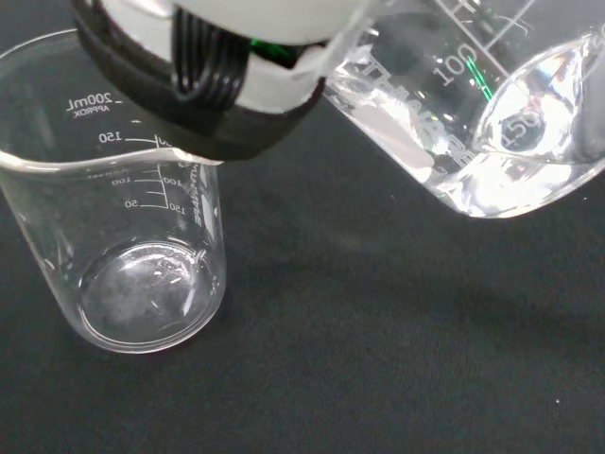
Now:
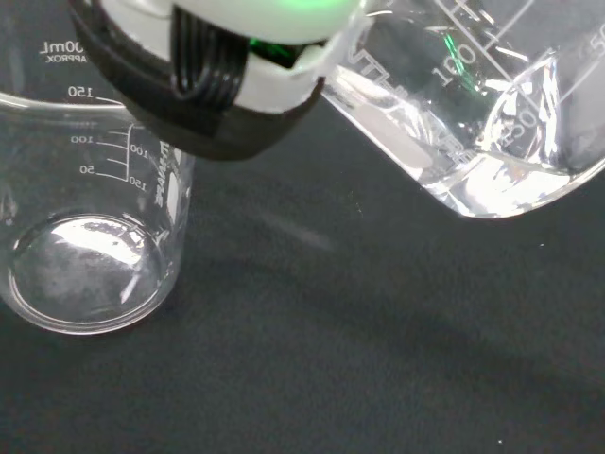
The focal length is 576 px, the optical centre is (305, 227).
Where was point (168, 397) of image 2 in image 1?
[232, 398]
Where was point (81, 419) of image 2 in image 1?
[158, 427]
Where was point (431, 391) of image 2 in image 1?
[482, 360]
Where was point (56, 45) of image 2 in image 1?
[79, 101]
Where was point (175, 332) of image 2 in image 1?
[231, 338]
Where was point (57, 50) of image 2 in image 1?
[81, 105]
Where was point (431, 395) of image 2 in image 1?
[482, 365]
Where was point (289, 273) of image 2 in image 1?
[330, 268]
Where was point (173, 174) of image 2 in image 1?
[203, 196]
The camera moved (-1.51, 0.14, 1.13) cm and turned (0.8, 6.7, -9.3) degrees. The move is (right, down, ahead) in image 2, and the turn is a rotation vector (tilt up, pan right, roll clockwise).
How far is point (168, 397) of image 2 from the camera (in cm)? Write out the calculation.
Same point in image 1: (232, 398)
Lens distortion: small
With the camera's turn undone = (232, 398) rotated by (-0.8, -6.7, 9.3) degrees = (134, 391)
Shift in x = 134 - 168 = -34 px
Pixels from centre = 134 - 305 = -171 px
Depth = (focal length * move right - pixels from centre * move ahead) / shift = (576 * (-1.51) - (-171) * 1.13) / (-34) = (-869.76 - (-193.23)) / (-34) = -676.53 / (-34) = 19.9 cm
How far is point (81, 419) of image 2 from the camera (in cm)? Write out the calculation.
Same point in image 1: (158, 427)
Lens distortion: small
With the camera's turn undone = (158, 427) rotated by (-0.8, -6.7, 9.3) degrees = (50, 411)
Shift in x = 50 - 81 = -31 px
Pixels from centre = 50 - 305 = -255 px
Depth = (focal length * move right - pixels from centre * move ahead) / shift = (576 * (-1.51) - (-255) * 1.13) / (-31) = (-869.76 - (-288.15)) / (-31) = -581.61 / (-31) = 18.8 cm
